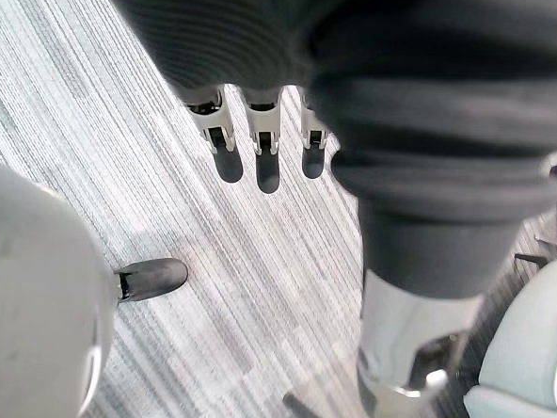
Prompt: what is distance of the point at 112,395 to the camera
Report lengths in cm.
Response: ~45.9 centimeters

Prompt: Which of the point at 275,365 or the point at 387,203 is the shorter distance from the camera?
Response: The point at 387,203

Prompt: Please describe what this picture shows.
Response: The picture shows parts of a robot with dark-tipped mechanical fingers and a black ribbed sleeve, seen above a streaked grey floor covering.

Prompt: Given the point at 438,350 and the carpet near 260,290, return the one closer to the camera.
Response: The point at 438,350

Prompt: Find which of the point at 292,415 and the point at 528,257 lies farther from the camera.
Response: The point at 528,257

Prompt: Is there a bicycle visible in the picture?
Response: No, there is no bicycle visible.

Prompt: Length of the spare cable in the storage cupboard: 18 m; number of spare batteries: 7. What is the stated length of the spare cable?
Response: 18 m

